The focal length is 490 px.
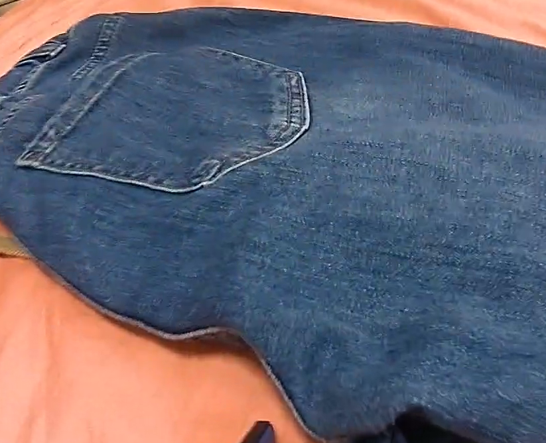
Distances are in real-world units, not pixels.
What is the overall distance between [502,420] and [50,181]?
20.5 centimetres

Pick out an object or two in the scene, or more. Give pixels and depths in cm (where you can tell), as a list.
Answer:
- jeans (442,212)
- bedspread (10,386): 17.8 cm

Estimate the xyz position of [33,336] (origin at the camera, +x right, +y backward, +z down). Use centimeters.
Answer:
(-10.5, -19.3, 4.5)

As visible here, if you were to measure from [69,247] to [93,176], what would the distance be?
0.031m

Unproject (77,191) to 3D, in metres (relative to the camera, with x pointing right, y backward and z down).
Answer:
(-0.084, -0.202, -0.015)

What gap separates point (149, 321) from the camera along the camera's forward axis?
0.161 meters

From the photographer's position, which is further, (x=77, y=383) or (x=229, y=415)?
(x=77, y=383)

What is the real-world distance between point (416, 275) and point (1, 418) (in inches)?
6.67

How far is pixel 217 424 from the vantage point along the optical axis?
14.9 centimetres

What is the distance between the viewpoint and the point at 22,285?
0.712ft

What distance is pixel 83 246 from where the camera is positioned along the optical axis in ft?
0.604

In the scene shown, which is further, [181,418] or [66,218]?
[66,218]

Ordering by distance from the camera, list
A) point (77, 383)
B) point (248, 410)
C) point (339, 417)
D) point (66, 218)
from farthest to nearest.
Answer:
1. point (66, 218)
2. point (77, 383)
3. point (248, 410)
4. point (339, 417)

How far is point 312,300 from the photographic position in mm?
133

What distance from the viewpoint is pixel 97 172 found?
201mm

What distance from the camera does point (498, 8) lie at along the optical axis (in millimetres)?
377

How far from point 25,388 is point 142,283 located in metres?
0.075

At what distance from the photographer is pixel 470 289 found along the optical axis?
125mm
